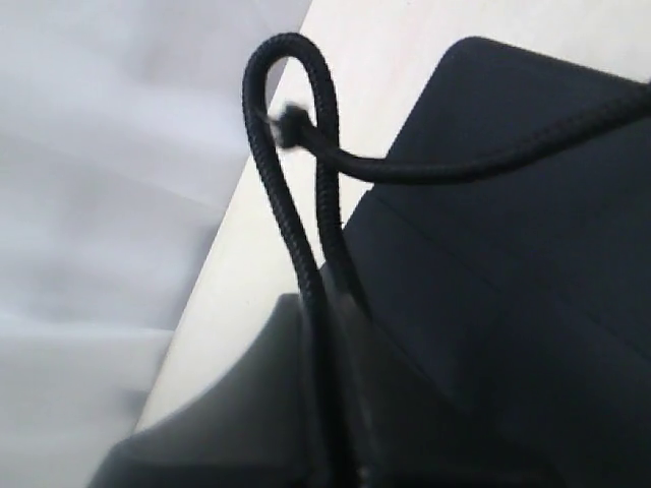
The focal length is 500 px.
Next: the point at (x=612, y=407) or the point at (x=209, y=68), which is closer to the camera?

The point at (x=612, y=407) is in front.

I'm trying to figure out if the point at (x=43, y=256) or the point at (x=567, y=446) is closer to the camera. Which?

The point at (x=567, y=446) is nearer the lens.

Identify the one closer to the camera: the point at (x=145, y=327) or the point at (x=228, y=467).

The point at (x=228, y=467).

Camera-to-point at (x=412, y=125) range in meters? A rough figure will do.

About 0.20 m.

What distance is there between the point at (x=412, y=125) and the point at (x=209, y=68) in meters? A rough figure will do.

It comes to 0.26 m.

